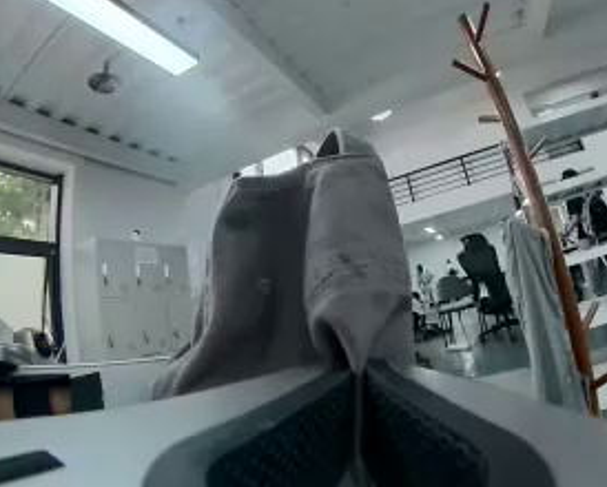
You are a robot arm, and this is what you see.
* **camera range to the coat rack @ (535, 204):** 0.59m
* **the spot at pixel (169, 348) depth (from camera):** 2.82m
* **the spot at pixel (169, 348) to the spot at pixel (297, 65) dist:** 2.55m
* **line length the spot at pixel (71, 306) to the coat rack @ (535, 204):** 3.21m
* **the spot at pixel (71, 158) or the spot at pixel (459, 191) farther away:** the spot at pixel (459, 191)
